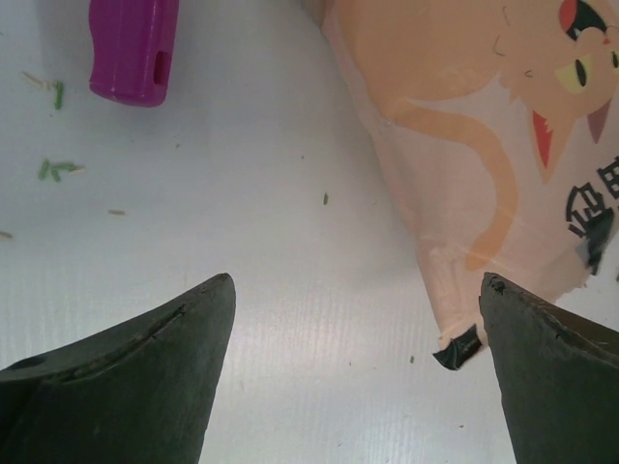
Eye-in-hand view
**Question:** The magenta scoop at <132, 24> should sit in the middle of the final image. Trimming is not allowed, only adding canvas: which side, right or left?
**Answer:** left

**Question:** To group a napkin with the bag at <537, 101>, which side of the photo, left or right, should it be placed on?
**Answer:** right

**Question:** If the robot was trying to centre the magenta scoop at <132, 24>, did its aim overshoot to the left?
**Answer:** no

